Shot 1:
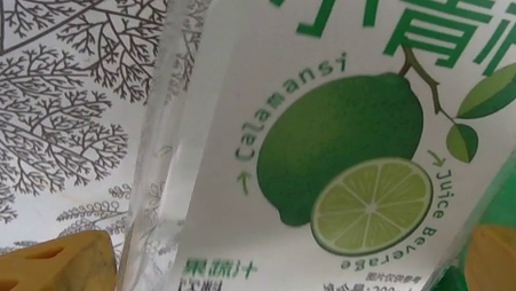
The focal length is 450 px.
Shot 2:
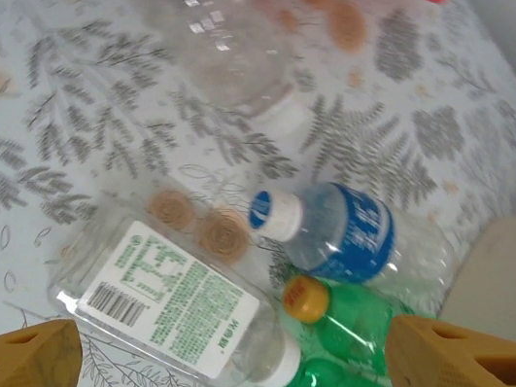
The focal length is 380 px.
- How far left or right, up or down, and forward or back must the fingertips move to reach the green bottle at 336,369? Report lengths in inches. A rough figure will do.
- right by 3 inches, down by 6 inches, forward by 5 inches
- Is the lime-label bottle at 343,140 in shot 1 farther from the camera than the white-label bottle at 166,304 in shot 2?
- no
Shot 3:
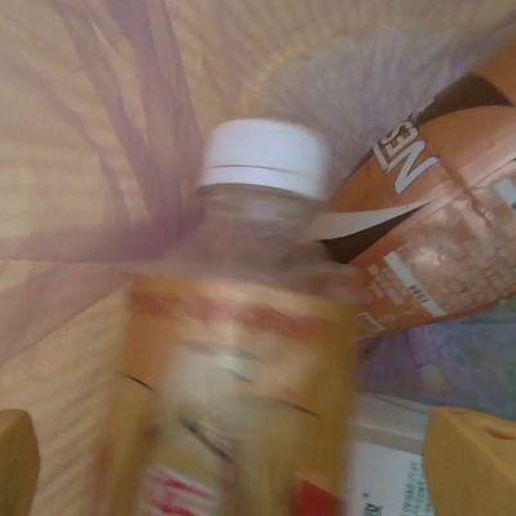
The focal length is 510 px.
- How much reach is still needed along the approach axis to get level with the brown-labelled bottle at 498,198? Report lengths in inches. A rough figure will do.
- 2 inches
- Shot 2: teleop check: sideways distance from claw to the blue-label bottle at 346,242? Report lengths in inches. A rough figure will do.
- right by 3 inches
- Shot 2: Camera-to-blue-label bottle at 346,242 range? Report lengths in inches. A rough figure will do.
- 9 inches
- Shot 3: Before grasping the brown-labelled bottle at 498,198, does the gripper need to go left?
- no
